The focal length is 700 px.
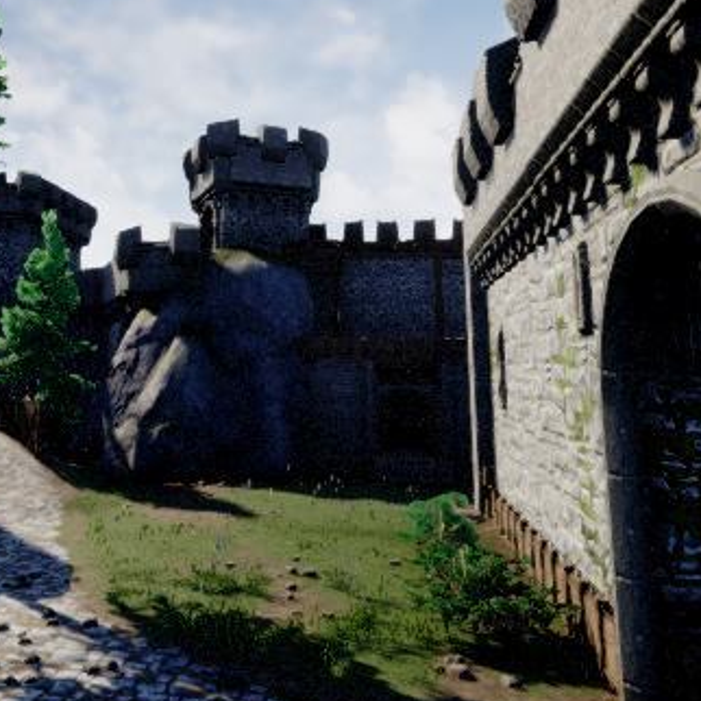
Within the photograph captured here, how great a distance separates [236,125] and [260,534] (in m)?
23.1

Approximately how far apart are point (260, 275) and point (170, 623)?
21.9 metres

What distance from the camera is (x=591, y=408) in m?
12.7

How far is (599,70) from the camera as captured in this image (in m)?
9.33

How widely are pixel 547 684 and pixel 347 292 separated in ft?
93.4

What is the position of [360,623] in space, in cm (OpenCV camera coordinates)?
(1, 457, 1311)

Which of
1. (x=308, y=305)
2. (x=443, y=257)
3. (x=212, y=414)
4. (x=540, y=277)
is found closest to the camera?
(x=540, y=277)

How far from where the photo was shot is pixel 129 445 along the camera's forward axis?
2940cm

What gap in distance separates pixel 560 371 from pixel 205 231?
1111 inches

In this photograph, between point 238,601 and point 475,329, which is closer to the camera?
point 238,601

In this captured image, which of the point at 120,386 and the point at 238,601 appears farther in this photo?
the point at 120,386

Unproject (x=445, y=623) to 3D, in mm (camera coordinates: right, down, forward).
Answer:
(1381, 4359, 12827)

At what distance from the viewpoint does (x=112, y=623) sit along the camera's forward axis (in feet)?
41.5

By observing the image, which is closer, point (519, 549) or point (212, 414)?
point (519, 549)

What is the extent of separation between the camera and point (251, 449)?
29.7 m

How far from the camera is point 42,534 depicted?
1852 cm

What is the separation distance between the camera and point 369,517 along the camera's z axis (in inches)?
886

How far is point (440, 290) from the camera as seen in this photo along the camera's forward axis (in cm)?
3878

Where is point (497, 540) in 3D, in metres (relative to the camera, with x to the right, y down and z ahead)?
(3.67, 4.90, 20.91)

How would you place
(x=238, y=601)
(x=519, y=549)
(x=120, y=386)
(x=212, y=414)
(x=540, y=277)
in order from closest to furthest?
1. (x=238, y=601)
2. (x=540, y=277)
3. (x=519, y=549)
4. (x=212, y=414)
5. (x=120, y=386)

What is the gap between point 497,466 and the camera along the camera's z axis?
23103 millimetres

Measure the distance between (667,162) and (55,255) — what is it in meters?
28.8

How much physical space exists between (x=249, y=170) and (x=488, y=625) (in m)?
27.4
